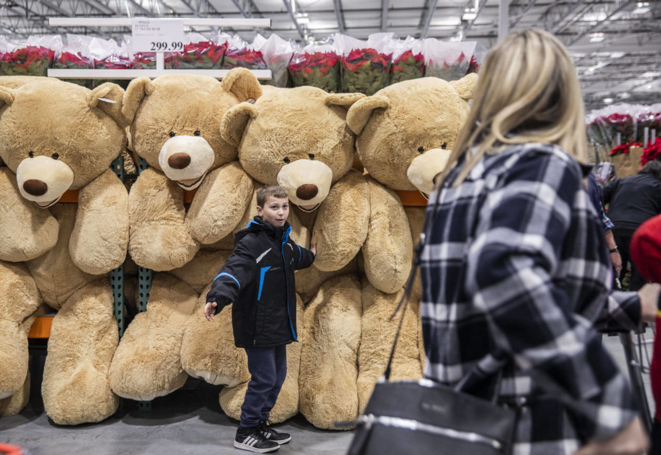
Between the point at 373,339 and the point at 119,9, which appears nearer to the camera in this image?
the point at 373,339

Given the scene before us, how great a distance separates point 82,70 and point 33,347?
1.64 meters

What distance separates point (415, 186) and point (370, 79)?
0.66 meters

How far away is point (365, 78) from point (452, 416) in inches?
95.8

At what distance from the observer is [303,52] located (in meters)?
3.21

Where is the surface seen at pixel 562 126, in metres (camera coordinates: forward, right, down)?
(1.02, 0.41, -0.18)

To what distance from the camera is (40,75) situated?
3.25 metres

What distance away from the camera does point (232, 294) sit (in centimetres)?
238

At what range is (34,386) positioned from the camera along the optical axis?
3398 millimetres

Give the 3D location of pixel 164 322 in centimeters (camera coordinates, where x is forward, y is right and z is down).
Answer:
(303, -88, 50)

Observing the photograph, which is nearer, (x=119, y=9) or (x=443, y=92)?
(x=443, y=92)

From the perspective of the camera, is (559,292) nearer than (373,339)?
Yes

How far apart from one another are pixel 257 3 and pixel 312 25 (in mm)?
1567

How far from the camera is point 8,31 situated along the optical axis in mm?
13477

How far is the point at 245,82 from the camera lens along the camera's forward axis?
119 inches

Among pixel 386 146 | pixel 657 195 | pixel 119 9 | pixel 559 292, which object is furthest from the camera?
pixel 119 9

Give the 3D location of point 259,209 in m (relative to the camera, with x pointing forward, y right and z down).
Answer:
(2.67, -0.33, -0.08)

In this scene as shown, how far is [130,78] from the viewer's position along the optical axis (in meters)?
3.26

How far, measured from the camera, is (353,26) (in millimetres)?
13258

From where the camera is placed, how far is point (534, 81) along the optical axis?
3.32ft

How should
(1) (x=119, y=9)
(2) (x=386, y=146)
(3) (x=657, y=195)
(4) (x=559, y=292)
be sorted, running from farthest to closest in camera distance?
1. (1) (x=119, y=9)
2. (3) (x=657, y=195)
3. (2) (x=386, y=146)
4. (4) (x=559, y=292)

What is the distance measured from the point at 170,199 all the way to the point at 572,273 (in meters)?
2.37

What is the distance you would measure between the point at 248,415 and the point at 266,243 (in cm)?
80
